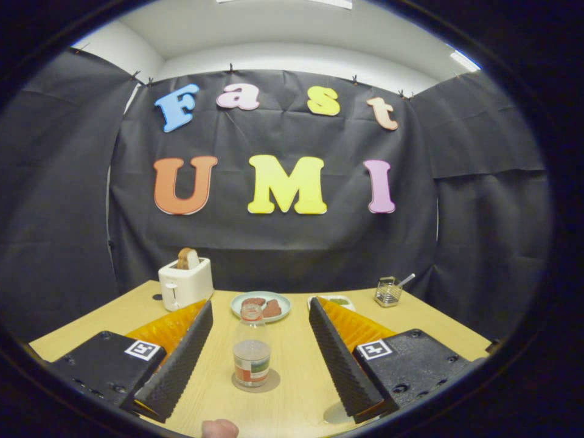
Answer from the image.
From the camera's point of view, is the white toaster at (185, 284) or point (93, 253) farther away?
Point (93, 253), I'd say.
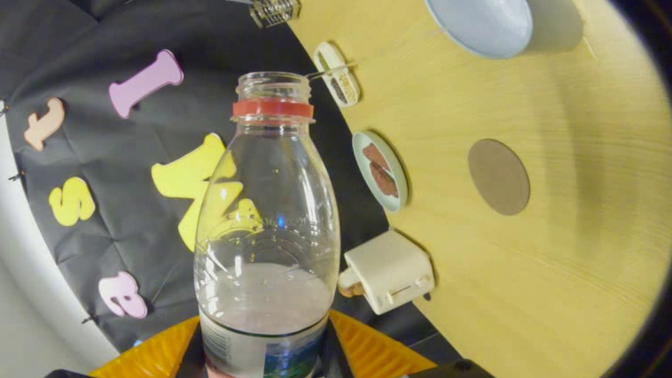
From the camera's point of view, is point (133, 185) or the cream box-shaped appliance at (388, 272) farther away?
Point (133, 185), I'd say.
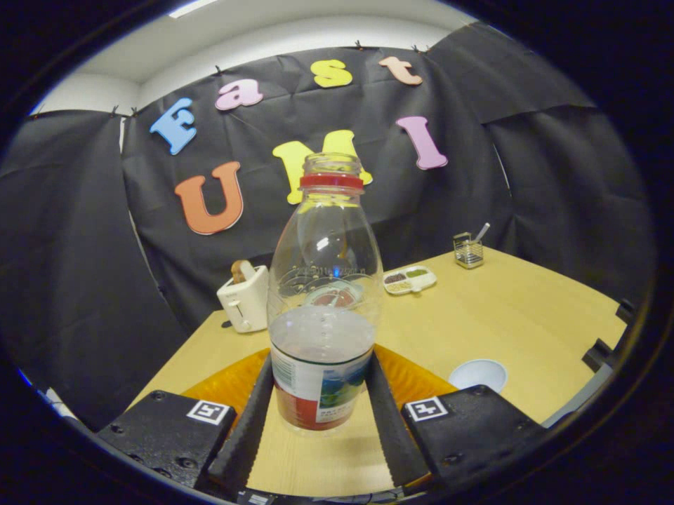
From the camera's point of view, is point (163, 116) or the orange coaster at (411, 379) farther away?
Point (163, 116), I'd say.
